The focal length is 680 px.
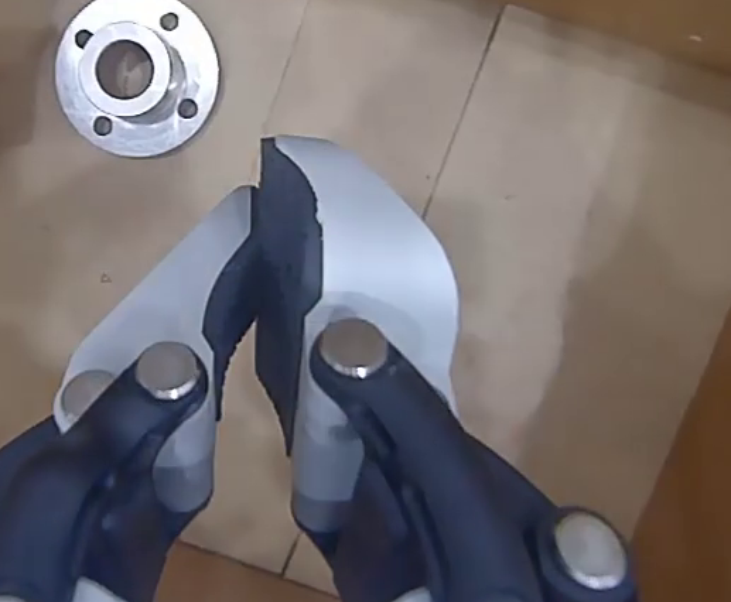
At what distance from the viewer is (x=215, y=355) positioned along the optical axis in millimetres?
99

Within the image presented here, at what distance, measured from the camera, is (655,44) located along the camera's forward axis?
214 millimetres

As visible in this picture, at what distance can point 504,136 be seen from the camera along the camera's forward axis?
0.232m

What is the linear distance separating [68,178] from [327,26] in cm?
10.3

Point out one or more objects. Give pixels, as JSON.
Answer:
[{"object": "metal flange", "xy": [135, 69]}]

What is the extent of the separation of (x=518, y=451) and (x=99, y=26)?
207 mm

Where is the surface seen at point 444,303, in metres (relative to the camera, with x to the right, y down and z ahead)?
(0.010, 0.001, 0.095)

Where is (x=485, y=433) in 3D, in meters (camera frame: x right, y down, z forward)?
(0.040, 0.047, 0.258)

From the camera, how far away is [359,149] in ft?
0.751

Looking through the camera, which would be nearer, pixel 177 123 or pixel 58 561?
pixel 58 561

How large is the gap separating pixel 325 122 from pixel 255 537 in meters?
0.153

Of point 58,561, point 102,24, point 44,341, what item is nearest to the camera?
point 58,561

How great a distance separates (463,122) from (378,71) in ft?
0.110

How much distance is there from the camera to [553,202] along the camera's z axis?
0.239m

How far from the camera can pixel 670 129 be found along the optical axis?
23.5 cm

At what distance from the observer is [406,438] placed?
0.265 ft

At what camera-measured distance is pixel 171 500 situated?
0.093 m

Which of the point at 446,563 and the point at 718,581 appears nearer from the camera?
the point at 446,563
